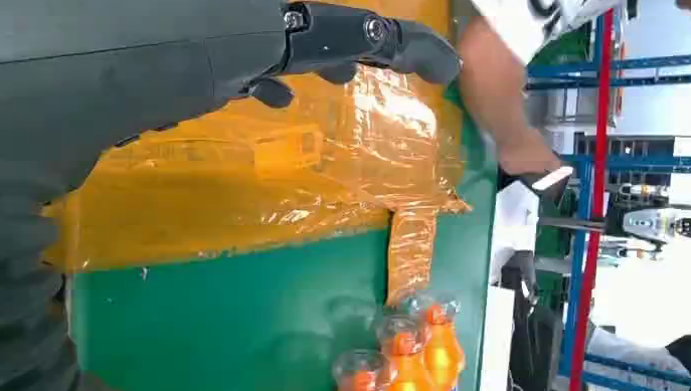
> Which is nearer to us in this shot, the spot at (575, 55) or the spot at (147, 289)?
spot at (147, 289)
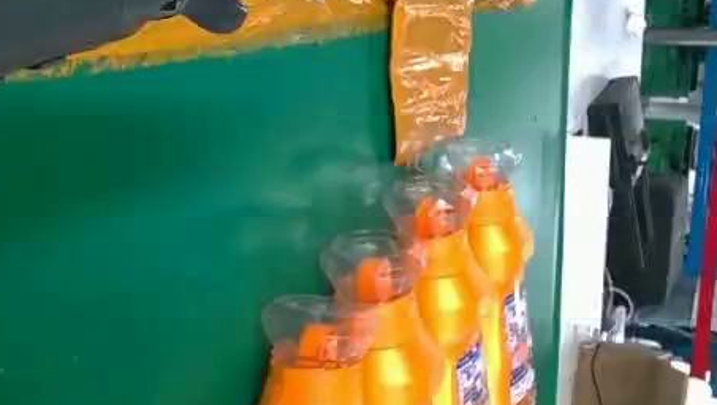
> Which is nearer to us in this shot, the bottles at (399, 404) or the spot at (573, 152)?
bottles at (399, 404)
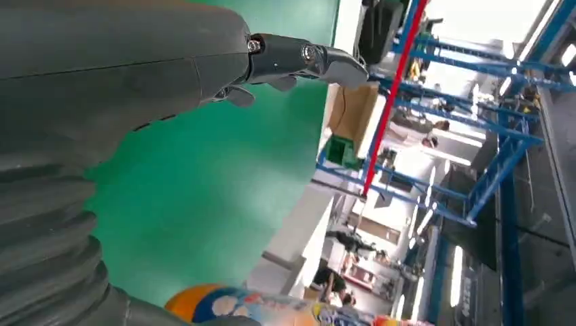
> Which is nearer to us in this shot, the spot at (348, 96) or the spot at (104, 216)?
spot at (104, 216)
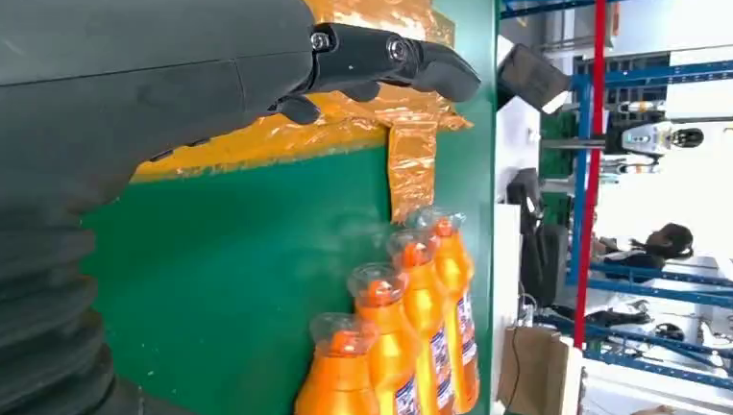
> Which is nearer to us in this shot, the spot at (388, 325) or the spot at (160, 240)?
spot at (160, 240)
